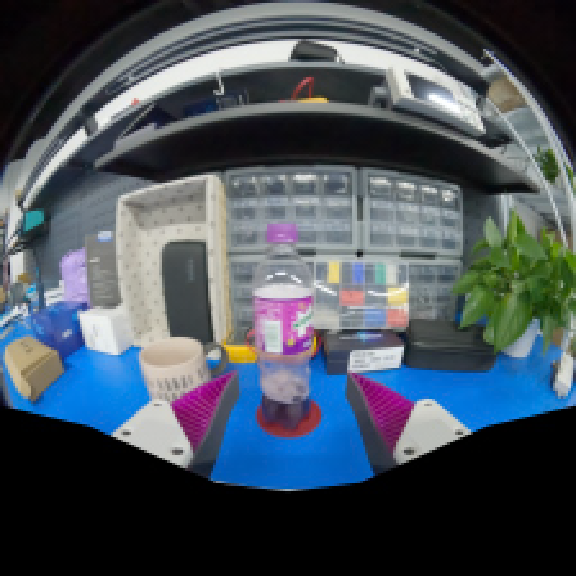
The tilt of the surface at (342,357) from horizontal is 89°.
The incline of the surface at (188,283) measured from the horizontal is 90°.
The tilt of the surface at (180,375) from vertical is 3°.
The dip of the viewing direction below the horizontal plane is 13°.
